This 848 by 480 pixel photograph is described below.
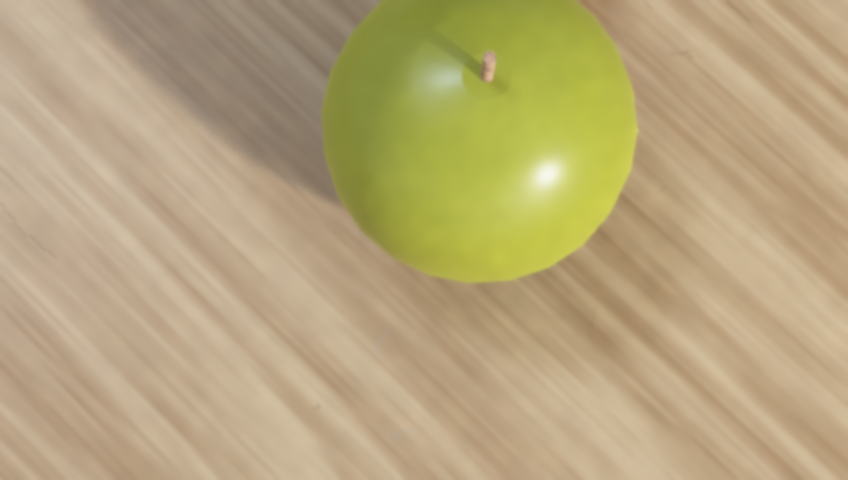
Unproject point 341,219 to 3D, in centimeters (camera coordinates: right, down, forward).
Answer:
(-2.0, -0.5, 32.7)

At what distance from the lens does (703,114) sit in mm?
334

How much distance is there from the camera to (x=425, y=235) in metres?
0.278

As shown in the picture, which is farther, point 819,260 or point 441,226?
point 819,260

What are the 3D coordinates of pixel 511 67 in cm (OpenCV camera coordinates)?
(1.7, -3.4, 26.9)

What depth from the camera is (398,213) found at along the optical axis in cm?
27.8

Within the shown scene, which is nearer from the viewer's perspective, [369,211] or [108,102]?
[369,211]

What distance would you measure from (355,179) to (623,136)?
0.056 metres

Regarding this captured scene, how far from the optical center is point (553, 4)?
0.920 feet

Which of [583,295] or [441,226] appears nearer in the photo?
[441,226]

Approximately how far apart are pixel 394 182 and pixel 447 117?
0.057ft

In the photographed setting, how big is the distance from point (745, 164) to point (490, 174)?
3.53 inches

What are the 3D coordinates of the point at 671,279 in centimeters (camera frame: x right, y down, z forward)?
(5.8, 0.9, 32.4)

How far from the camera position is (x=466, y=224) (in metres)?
0.274

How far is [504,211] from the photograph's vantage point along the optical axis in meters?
0.272

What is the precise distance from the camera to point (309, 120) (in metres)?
0.332

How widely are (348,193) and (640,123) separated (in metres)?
0.084

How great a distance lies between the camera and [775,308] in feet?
1.059

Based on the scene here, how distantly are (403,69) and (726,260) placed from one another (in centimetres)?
10.0

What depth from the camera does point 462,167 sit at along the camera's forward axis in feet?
0.881
